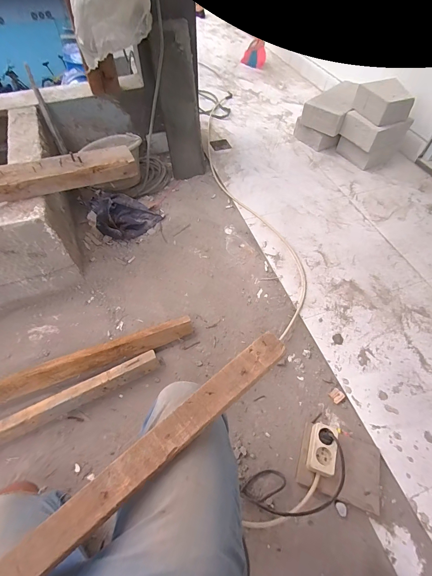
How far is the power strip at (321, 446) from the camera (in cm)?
69.2
